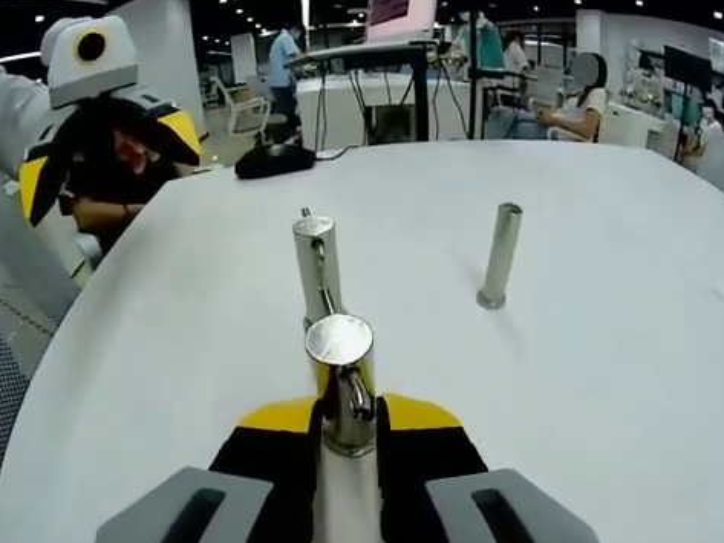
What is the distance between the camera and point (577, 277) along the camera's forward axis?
0.202 meters

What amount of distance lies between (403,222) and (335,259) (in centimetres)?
13.8

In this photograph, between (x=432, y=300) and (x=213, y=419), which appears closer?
(x=213, y=419)

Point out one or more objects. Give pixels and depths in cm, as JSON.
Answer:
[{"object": "metal pin", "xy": [342, 373], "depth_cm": 8.4}]

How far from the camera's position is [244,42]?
418.7 cm

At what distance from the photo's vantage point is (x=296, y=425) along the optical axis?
0.087 meters

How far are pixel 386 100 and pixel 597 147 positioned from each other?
1.407m

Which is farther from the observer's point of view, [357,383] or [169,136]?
[169,136]

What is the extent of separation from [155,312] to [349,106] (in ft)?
5.907

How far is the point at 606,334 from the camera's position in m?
0.157

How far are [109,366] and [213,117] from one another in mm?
5326

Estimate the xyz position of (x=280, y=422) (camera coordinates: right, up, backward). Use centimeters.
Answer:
(-2.4, -4.6, -8.8)

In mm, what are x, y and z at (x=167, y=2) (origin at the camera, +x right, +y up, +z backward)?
(-2560, 3662, -2609)

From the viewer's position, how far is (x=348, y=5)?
4.086 metres

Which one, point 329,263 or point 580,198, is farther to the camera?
point 580,198

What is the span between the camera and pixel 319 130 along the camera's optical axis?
180.7 centimetres

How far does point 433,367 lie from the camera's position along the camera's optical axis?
0.154 meters

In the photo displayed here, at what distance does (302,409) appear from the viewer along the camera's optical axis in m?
0.097
